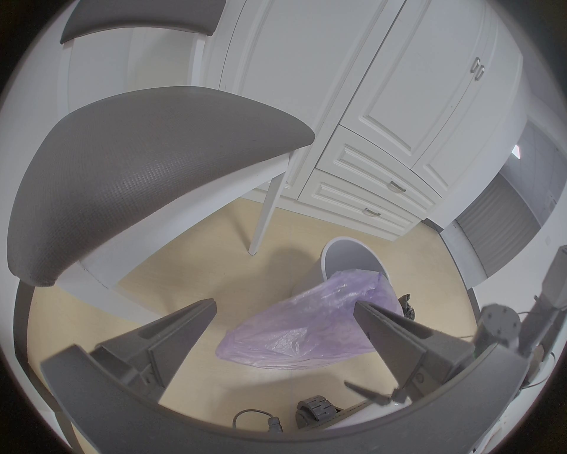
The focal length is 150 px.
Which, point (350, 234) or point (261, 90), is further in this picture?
point (350, 234)

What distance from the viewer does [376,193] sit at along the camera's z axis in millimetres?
634

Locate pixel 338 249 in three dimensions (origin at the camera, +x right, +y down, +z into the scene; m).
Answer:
(0.159, 0.063, 0.421)

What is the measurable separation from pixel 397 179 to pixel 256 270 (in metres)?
0.701

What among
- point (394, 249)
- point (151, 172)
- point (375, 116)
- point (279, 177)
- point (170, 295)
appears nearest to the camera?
point (151, 172)

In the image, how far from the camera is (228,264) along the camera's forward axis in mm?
490

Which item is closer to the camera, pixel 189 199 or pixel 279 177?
pixel 189 199

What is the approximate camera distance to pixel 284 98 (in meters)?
0.383

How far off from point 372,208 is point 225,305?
770 millimetres

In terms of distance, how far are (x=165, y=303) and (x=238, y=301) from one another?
8.48 inches

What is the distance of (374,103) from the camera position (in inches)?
14.26

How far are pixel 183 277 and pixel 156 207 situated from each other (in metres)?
0.439

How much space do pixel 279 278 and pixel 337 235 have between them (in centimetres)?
41.3

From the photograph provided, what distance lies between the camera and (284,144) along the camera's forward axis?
169mm

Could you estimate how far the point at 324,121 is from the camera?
430 mm

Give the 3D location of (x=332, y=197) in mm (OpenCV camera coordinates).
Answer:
(228, -138, 674)

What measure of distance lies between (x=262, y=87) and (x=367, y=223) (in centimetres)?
80.7

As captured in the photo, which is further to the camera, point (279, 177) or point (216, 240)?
point (216, 240)

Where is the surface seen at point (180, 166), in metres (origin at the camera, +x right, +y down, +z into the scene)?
(-0.060, -0.035, 0.076)

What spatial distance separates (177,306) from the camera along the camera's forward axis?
1.151ft

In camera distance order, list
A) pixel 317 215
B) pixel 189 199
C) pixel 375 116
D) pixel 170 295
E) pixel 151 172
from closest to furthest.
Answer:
pixel 151 172
pixel 189 199
pixel 170 295
pixel 375 116
pixel 317 215

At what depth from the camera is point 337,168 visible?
1.834ft

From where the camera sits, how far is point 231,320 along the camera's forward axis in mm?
384
